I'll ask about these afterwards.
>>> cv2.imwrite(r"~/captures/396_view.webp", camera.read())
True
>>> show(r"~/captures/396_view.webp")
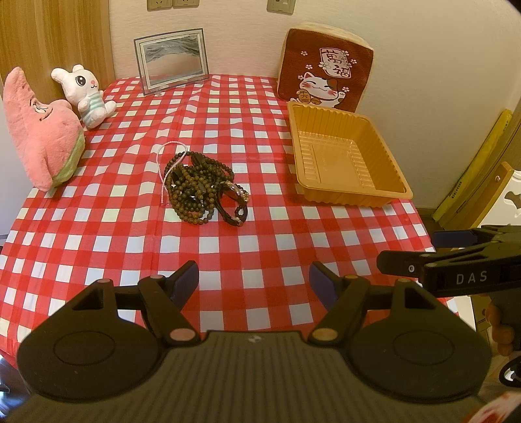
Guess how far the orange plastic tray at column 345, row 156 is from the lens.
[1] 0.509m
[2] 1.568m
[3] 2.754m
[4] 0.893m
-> 1
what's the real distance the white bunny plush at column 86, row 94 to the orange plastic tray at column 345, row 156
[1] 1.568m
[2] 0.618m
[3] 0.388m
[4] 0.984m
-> 2
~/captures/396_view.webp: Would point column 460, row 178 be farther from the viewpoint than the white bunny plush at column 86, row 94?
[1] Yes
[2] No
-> 1
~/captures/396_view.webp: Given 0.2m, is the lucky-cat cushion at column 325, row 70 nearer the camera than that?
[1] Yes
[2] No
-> 2
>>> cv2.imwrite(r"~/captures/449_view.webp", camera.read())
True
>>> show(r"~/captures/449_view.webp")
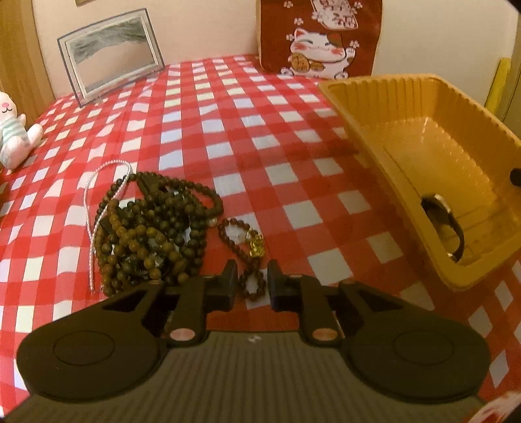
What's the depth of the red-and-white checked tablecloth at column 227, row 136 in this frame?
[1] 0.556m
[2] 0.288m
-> 2
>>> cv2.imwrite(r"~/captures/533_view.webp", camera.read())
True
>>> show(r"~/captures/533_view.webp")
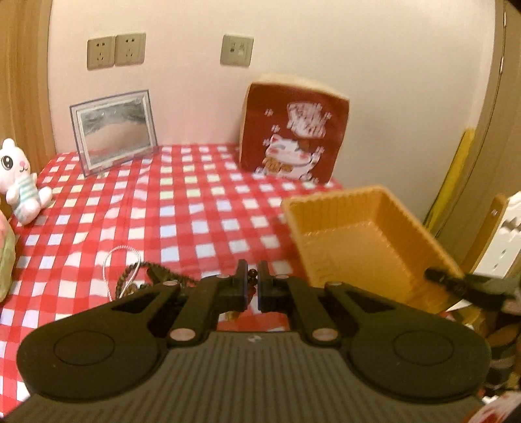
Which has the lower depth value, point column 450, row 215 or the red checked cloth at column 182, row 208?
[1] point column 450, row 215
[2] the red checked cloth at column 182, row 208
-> 2
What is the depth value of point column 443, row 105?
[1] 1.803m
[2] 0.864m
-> 2
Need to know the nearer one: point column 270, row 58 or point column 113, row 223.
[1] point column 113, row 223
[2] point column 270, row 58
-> 1
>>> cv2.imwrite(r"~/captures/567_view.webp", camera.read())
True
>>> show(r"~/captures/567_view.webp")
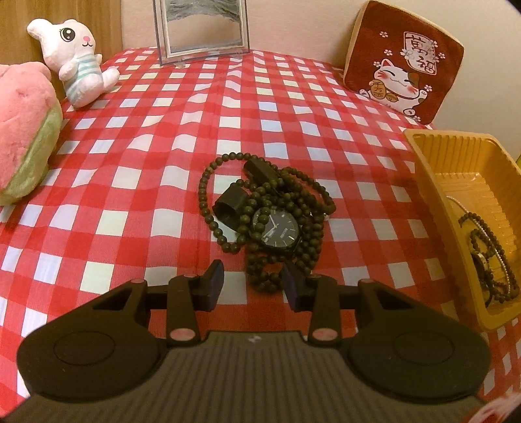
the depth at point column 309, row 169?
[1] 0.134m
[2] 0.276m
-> 2
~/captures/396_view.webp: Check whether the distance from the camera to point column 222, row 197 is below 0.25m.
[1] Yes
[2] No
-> 2
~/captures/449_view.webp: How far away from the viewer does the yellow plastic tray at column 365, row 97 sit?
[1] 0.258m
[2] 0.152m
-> 1
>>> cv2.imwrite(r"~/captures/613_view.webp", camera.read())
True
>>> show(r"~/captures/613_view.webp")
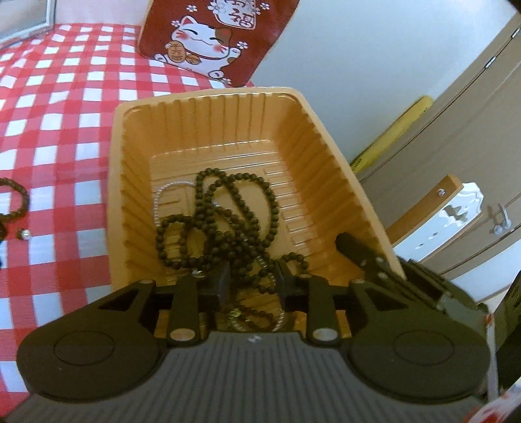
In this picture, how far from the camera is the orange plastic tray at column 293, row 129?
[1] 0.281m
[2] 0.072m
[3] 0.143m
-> 1
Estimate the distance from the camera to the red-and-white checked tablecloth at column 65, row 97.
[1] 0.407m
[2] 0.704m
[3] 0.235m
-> 3
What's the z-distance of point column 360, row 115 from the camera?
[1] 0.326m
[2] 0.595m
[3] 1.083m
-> 3
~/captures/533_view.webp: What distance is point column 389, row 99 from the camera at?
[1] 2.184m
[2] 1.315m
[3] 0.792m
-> 3
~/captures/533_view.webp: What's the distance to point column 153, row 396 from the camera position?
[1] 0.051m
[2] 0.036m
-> 2
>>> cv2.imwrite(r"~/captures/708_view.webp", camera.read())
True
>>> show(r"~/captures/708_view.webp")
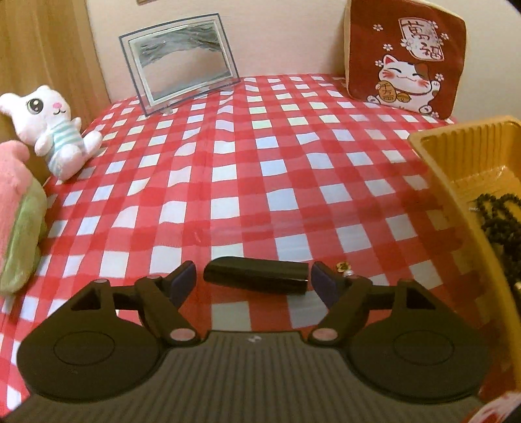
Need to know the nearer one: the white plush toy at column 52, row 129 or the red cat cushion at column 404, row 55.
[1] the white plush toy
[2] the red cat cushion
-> 1
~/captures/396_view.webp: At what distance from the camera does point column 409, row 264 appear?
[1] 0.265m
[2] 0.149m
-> 2
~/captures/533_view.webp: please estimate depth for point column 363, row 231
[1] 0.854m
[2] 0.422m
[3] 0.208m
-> 2
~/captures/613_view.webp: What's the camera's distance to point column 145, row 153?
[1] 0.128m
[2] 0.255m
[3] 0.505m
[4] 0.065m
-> 2
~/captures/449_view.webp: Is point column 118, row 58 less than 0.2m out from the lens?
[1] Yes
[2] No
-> 2
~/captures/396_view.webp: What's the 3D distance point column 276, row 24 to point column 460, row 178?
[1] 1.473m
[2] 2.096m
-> 1
